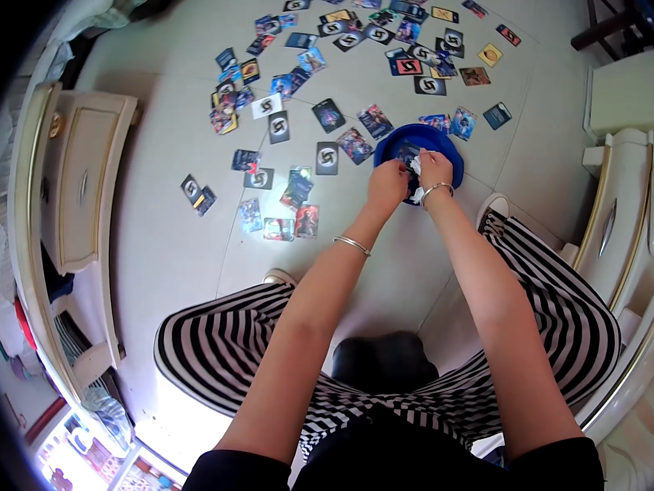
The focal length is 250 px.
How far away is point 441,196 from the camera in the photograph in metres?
0.37

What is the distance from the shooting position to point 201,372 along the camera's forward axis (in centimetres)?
27.8

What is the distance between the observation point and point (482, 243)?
0.954ft

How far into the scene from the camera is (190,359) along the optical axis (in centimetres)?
28.0

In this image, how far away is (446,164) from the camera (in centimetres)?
39.1

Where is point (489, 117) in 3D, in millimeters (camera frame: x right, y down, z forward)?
(409, -343, 490)

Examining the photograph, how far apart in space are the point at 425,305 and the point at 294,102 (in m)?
0.65

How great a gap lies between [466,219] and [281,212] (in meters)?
0.45

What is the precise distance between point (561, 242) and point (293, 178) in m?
0.81

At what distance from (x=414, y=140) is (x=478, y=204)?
236 mm

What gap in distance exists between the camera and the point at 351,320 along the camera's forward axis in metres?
0.65

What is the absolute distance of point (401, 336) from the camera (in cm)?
62.9

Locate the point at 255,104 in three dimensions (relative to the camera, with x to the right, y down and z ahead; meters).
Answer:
(-0.202, -0.375, 0.581)

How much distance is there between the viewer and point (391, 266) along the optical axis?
0.61 m

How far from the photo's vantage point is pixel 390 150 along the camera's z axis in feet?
1.72

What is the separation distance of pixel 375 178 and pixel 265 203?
0.34 metres

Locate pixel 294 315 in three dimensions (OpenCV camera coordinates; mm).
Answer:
(-38, 80, 284)

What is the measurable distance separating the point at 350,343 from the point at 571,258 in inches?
26.29
